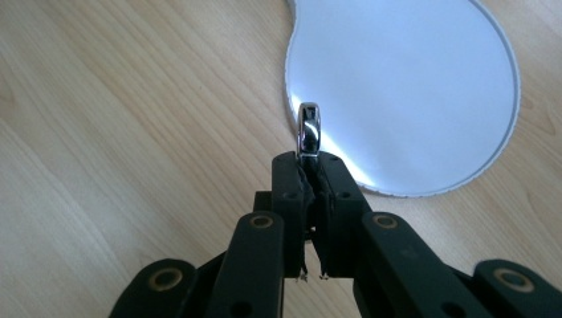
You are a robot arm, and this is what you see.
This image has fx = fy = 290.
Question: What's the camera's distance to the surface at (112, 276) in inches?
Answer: 7.5 in

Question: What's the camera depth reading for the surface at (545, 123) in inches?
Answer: 8.5 in

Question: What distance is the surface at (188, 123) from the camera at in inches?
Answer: 8.1 in

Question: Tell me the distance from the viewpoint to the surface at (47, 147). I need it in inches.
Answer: 7.8 in

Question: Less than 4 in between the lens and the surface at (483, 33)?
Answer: no

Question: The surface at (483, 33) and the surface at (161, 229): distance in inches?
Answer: 10.7 in

